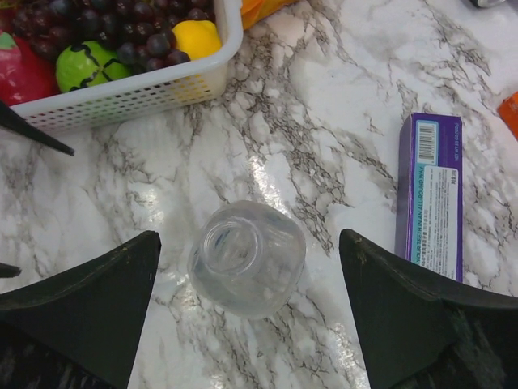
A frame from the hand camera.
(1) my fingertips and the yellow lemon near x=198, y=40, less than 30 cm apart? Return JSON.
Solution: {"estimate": true}
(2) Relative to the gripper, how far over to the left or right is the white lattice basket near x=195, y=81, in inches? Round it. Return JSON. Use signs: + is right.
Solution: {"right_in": -2}
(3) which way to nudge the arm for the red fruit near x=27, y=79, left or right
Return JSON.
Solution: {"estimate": "left"}
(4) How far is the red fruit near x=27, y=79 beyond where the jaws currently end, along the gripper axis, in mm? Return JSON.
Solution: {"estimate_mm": 230}
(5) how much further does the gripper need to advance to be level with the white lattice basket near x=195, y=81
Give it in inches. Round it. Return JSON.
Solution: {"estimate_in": 9}
